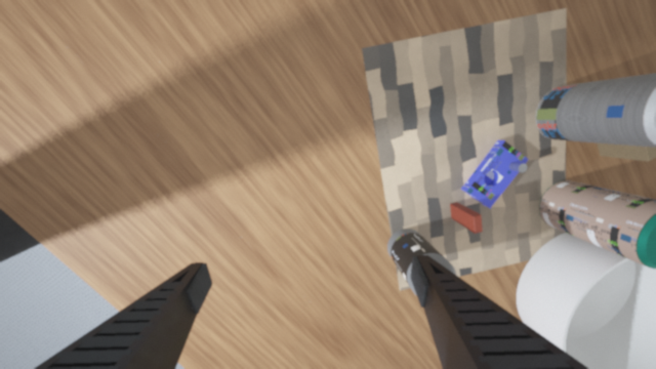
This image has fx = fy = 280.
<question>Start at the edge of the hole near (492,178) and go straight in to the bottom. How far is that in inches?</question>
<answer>0.4 inches</answer>
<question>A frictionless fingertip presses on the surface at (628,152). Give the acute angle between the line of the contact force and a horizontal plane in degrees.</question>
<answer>0 deg</answer>
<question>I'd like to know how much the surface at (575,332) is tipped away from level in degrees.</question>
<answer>1 deg</answer>
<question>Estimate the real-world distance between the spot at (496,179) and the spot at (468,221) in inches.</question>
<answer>3.0 inches</answer>
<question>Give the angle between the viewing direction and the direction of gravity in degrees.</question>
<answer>14 deg</answer>
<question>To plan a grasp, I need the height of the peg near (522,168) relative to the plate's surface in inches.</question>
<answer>0.6 inches</answer>
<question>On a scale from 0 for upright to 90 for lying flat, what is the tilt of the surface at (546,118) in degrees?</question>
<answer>0 deg</answer>
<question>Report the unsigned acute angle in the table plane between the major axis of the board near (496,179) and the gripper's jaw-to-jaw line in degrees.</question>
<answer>54 deg</answer>
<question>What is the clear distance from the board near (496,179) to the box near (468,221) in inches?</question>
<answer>0.7 inches</answer>
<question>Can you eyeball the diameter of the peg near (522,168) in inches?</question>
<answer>0.4 inches</answer>
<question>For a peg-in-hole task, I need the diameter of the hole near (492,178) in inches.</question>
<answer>0.8 inches</answer>
